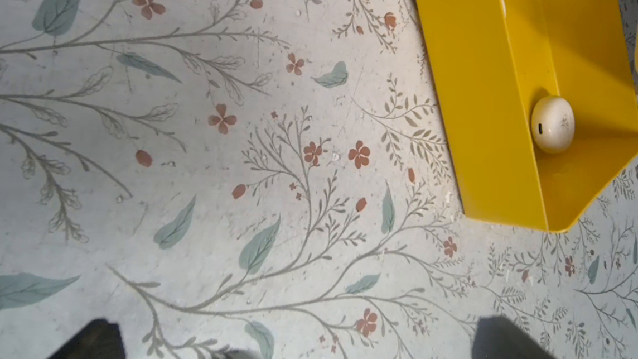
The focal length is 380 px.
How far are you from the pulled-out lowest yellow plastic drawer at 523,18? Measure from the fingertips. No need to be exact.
0.36 meters.
